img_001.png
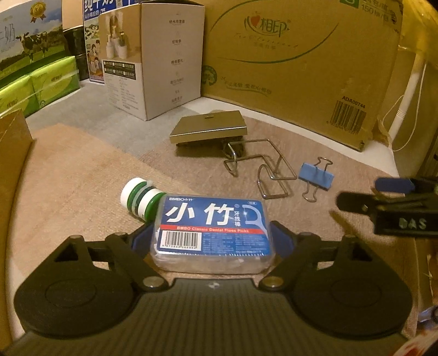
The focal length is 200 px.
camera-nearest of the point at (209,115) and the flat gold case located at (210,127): the flat gold case located at (210,127)
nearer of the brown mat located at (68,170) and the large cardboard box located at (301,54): the brown mat
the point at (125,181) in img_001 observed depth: 0.204 metres
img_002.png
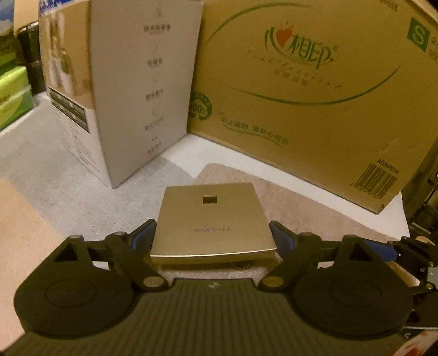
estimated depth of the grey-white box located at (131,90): 0.156 metres
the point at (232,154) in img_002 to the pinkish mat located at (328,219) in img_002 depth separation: 0.056 metres
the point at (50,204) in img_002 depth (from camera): 0.164 metres
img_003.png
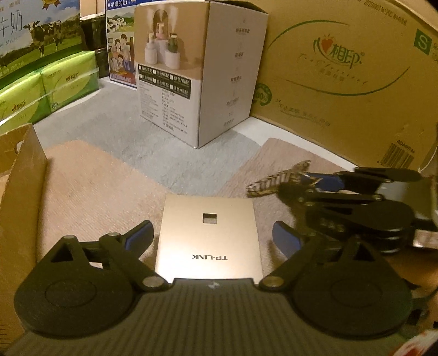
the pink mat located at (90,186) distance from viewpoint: 0.201 metres
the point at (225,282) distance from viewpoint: 0.061 metres
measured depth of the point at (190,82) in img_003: 0.208 metres
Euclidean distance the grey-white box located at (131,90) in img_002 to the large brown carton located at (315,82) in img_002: 0.177 metres
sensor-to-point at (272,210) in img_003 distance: 0.207 metres
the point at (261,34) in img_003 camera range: 0.233 metres
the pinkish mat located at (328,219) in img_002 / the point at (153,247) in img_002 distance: 0.200 metres
